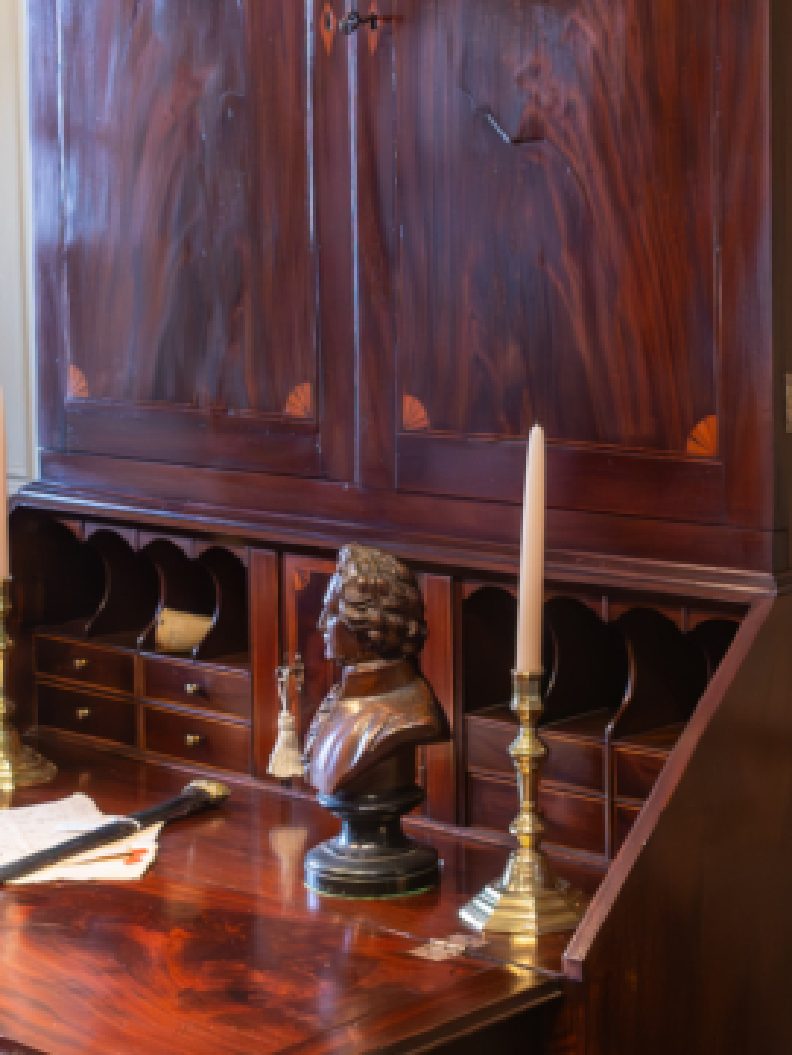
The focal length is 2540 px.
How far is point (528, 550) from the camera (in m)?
2.145
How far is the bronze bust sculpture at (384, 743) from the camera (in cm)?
228.1
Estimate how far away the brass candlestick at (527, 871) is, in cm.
217.6
